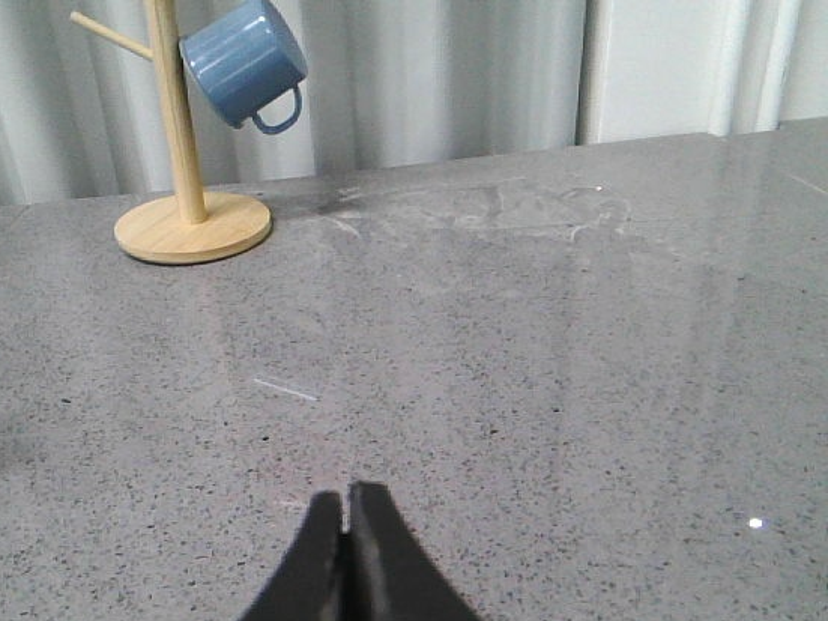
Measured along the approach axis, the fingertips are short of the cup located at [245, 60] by 44 cm.
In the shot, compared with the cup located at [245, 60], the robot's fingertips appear lower.
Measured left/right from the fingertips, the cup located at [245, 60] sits 7 cm left.
